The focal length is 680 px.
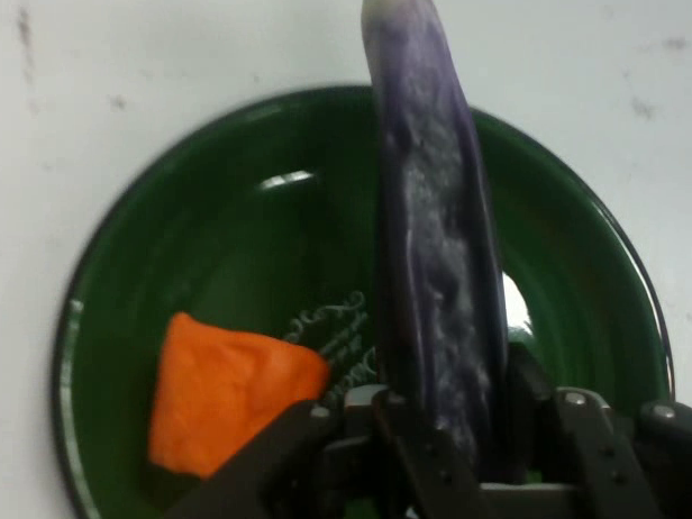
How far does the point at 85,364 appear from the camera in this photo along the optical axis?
245 mm

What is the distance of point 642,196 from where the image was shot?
30.2 centimetres

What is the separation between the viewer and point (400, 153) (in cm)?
17.1

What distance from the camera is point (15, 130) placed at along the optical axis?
299 millimetres

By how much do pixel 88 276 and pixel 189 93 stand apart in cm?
10.3

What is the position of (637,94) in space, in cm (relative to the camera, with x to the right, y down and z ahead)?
(13.4, -7.6, 31.5)

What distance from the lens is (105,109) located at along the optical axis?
304mm

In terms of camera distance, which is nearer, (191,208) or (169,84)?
(191,208)

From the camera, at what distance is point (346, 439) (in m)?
0.133

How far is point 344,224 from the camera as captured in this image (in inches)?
11.40

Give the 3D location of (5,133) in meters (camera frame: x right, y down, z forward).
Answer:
(-0.149, -0.055, 0.299)

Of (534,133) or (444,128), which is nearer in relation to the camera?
(444,128)

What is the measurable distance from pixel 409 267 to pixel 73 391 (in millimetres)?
140

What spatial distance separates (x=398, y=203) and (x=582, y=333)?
14.5cm

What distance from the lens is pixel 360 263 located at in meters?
0.286

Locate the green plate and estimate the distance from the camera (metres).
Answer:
[154, 290], 0.271 metres

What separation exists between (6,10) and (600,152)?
0.916 feet

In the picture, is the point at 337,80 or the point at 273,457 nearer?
the point at 273,457

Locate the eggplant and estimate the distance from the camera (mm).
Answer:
[434,267], 165 mm
